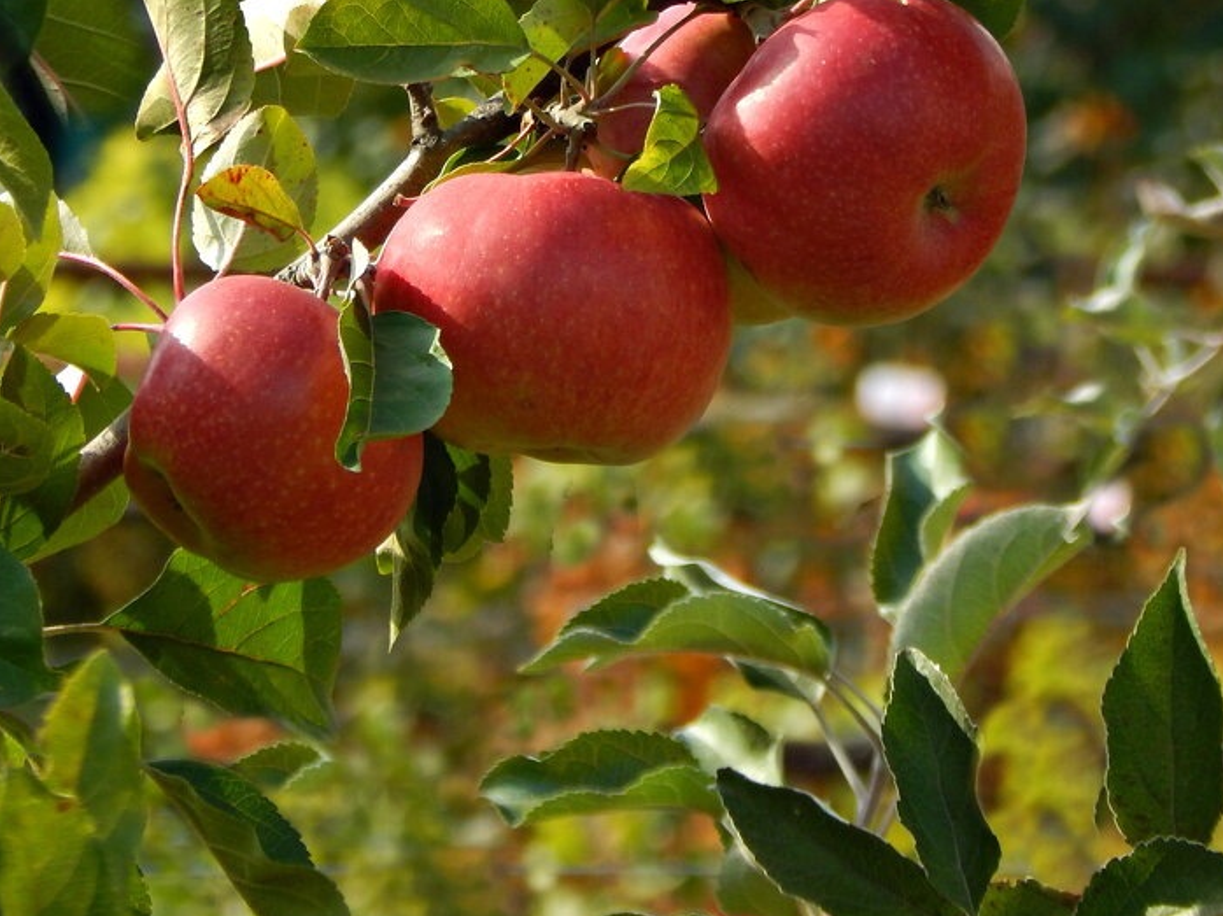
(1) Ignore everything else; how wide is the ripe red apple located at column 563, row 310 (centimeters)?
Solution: 8.0 cm
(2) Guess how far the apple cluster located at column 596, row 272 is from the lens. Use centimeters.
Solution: 63.1 cm
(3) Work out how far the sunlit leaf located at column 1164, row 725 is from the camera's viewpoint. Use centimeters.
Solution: 65.2 cm
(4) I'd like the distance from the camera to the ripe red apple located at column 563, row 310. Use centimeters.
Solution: 62.9 cm
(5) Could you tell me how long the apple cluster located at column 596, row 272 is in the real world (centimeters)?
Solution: 21.7 cm
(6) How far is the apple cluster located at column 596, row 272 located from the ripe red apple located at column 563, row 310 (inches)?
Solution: 0.5 in
